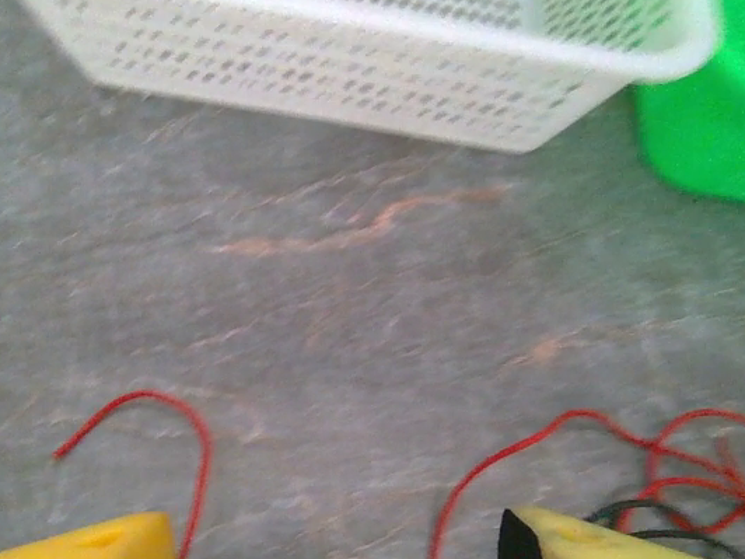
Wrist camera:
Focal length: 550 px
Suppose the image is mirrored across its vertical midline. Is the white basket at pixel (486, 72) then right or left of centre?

left

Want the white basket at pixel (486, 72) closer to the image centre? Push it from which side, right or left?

right

